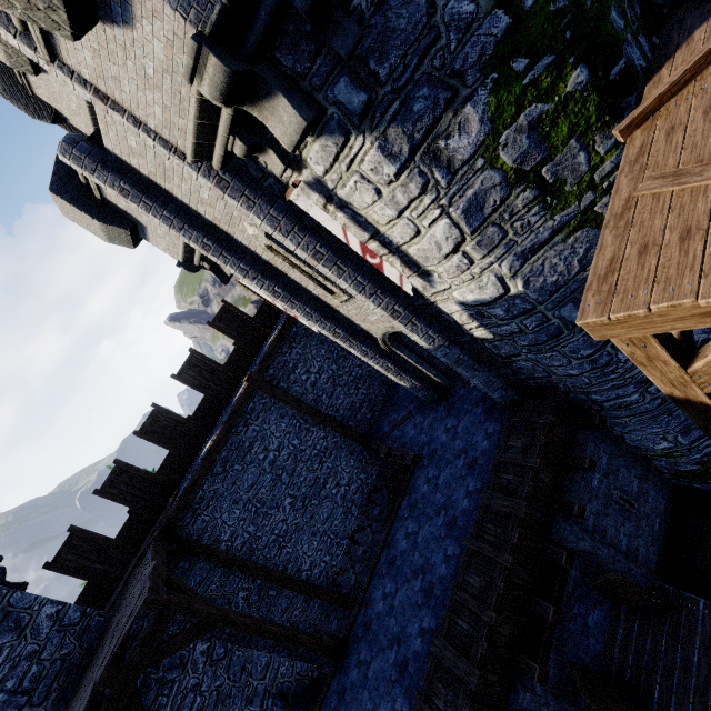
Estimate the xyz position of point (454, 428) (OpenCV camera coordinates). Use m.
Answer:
(2.80, 2.05, 10.02)

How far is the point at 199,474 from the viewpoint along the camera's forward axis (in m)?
10.7

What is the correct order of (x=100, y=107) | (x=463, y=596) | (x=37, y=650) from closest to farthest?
(x=100, y=107)
(x=463, y=596)
(x=37, y=650)

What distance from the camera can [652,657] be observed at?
8.14 m

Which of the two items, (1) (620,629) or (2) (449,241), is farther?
(1) (620,629)

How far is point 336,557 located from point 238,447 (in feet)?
17.5

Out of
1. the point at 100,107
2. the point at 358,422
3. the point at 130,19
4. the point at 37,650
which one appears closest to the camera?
the point at 130,19

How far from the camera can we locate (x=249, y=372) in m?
11.7

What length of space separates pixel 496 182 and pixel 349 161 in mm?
2146

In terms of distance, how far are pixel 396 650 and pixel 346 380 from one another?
7982mm

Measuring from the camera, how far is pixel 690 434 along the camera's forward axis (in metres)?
8.07

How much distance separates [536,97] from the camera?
15.2ft

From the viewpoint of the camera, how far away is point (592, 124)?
4805 millimetres

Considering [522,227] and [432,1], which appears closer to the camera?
[432,1]

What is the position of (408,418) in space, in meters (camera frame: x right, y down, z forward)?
(1.80, 2.14, 12.09)

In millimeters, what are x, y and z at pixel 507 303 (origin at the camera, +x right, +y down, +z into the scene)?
(2714, -925, 6363)

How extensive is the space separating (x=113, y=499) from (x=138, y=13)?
11.5 metres

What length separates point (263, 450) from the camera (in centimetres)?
1180

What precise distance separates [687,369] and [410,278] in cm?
434

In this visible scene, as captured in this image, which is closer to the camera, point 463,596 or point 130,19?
point 130,19

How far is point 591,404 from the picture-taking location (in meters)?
8.16

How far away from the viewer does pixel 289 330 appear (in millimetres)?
12453

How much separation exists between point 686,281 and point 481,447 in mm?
6725
